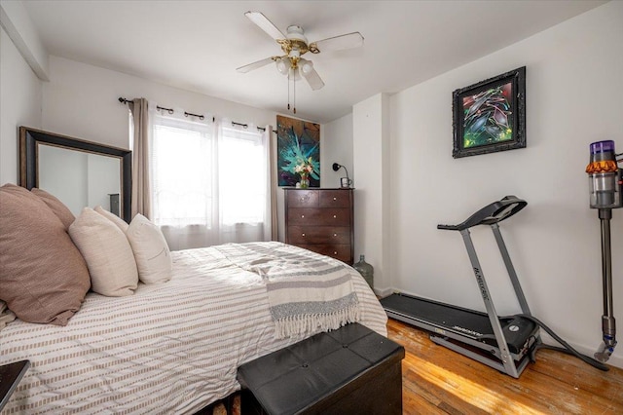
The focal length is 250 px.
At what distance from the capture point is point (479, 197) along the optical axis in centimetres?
247

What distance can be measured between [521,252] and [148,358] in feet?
9.17

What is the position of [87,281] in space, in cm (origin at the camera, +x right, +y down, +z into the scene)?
(-97, 32, 107)

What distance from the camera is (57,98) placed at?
7.72 feet

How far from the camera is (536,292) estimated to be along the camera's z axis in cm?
211

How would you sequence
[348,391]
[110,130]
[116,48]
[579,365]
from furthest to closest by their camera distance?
[110,130]
[116,48]
[579,365]
[348,391]

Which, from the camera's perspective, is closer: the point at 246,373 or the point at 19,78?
the point at 246,373

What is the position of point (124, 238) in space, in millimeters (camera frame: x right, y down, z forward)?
(-959, 157, 1261)

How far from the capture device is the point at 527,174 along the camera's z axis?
7.11ft

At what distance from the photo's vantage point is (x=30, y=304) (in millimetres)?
901

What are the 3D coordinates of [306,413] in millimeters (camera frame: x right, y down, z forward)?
(-19, 737, 882)

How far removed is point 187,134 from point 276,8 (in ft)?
6.02

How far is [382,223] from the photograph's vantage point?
3172mm

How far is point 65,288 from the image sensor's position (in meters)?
0.97

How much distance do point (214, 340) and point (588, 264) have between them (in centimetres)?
267

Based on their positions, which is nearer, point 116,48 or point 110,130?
point 116,48

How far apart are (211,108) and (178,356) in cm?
296

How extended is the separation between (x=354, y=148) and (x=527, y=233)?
84.7 inches

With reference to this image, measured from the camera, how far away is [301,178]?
3.76 meters

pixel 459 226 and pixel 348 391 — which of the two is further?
pixel 459 226

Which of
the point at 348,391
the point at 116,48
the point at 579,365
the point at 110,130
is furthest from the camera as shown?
the point at 110,130

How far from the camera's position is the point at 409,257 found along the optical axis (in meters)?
3.09

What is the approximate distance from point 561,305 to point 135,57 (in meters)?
4.33
